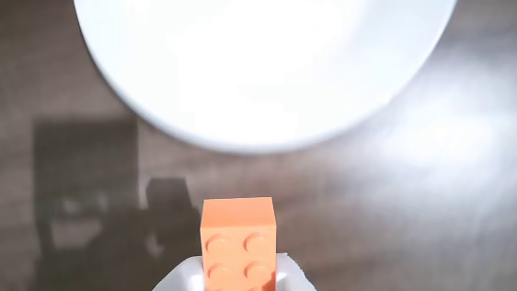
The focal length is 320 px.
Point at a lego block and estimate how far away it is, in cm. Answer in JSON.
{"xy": [238, 262], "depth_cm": 9.7}
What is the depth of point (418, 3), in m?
0.15
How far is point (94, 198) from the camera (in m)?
0.19
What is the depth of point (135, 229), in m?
0.18
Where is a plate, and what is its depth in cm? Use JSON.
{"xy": [263, 17], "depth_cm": 17.8}
